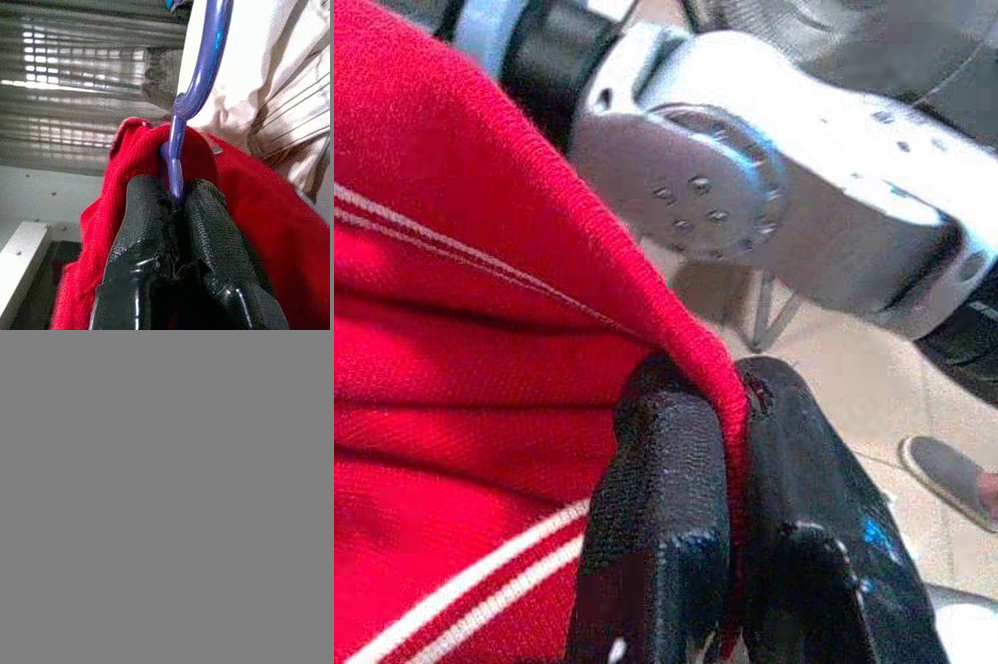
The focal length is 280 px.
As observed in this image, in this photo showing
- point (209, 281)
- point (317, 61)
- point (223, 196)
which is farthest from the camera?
point (317, 61)

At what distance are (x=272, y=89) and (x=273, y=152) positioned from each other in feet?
0.200

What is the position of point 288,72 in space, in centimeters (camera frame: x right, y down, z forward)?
(9.2, -6.9, 21.1)

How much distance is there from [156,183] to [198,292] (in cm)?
3.4

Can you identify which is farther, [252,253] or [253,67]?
[253,67]

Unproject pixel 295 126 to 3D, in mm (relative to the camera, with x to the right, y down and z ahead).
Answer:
(102, -30, 223)

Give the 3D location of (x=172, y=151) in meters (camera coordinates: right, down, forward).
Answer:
(0.002, -0.004, 0.094)

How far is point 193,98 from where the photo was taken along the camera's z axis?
7.4 centimetres

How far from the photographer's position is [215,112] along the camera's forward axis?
26.9cm

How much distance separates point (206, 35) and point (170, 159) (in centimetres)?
4.2

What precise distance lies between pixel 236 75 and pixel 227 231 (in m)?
0.196

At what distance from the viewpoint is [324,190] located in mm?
215

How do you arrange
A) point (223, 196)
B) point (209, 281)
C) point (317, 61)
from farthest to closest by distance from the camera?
point (317, 61), point (223, 196), point (209, 281)

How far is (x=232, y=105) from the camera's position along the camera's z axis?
0.256 m

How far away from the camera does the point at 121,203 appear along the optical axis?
0.092m

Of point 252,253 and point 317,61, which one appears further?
point 317,61

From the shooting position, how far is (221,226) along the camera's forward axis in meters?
0.068

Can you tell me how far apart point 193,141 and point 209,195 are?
0.101 feet

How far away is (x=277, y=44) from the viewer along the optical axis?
0.208 metres

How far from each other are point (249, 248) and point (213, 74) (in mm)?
43

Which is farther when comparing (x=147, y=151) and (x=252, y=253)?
(x=147, y=151)

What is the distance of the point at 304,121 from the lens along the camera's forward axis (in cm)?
21.1

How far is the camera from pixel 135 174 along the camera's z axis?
0.096m
